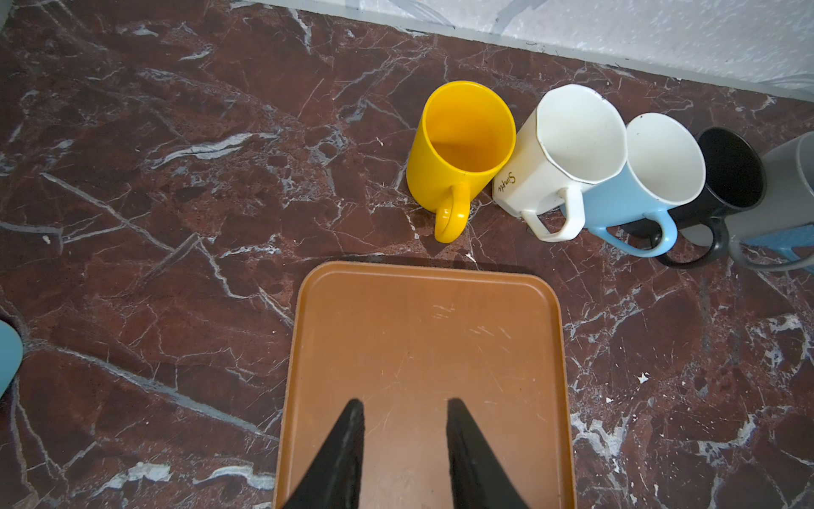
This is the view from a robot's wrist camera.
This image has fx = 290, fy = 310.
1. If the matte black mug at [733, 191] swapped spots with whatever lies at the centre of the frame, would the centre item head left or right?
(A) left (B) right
(B) right
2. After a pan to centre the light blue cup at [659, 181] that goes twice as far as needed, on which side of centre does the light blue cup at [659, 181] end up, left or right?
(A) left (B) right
(A) left
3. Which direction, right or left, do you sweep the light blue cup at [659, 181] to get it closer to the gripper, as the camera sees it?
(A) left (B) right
(A) left
